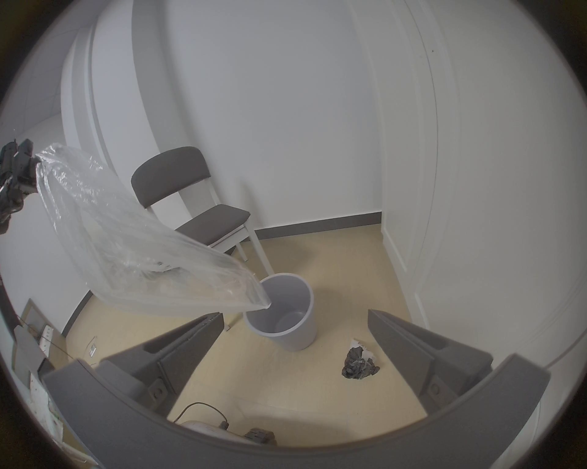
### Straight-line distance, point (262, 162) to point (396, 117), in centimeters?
My estimate is 73.5 centimeters.

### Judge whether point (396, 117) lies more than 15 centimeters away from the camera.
Yes

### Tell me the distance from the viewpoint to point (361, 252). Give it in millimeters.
856 millimeters, roughly.

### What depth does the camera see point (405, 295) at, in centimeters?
The camera is 55.0 centimeters from point (405, 295).

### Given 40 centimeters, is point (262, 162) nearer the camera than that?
No

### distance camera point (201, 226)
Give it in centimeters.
Depth: 59.3 centimeters.

